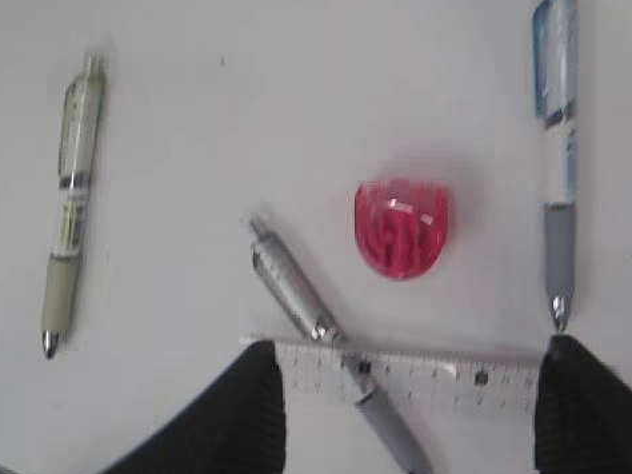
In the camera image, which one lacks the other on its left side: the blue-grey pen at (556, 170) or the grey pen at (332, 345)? the grey pen
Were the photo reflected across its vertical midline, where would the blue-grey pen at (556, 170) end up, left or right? left
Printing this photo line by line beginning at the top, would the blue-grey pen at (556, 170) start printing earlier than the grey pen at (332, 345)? yes
